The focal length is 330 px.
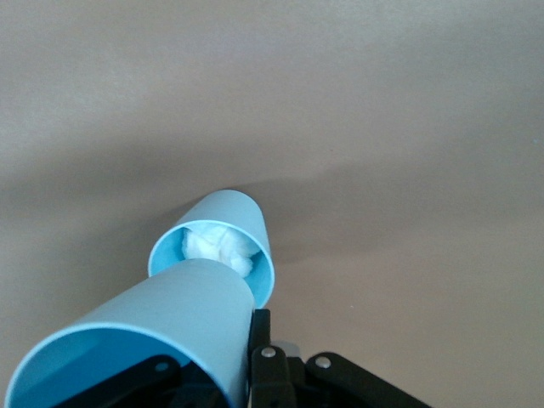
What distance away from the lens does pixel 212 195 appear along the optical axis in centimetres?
24.9

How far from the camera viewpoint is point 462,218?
267 mm

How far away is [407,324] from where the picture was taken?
306 mm

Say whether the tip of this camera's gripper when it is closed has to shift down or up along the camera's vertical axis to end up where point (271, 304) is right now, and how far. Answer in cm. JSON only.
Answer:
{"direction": "down", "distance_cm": 3.0}

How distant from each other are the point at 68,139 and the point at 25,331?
197 millimetres

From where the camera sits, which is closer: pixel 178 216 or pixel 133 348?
pixel 133 348

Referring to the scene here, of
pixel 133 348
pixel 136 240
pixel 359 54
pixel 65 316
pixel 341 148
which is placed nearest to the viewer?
pixel 133 348

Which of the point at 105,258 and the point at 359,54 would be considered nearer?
the point at 359,54

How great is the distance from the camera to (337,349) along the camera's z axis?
0.312 metres

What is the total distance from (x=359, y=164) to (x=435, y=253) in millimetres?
106

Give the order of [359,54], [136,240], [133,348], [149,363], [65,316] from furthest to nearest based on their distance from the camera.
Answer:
[65,316], [136,240], [359,54], [133,348], [149,363]

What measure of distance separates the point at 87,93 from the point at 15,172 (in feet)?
0.290

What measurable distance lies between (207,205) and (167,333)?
0.128 meters

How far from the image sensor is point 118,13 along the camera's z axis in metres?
0.215

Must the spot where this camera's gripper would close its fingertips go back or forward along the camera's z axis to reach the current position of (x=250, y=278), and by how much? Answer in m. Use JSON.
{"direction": "forward", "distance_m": 0.057}

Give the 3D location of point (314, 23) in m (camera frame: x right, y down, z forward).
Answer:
(0.027, -0.121, 0.217)

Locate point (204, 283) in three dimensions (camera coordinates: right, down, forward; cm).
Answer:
(-2.9, 3.2, 13.5)

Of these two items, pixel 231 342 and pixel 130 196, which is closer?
pixel 231 342

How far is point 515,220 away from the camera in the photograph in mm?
267

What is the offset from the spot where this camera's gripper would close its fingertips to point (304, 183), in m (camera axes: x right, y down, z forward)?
(0.035, -0.077, 0.094)

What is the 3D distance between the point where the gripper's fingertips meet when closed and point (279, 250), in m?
0.118

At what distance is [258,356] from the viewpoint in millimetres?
115

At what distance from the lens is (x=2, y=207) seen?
0.860ft

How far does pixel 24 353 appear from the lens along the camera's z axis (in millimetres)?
316

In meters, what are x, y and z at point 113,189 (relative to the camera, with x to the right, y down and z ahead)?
(-0.126, -0.013, 0.257)

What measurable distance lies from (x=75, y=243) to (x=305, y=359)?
9.31 inches

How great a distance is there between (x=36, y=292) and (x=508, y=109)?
414 mm
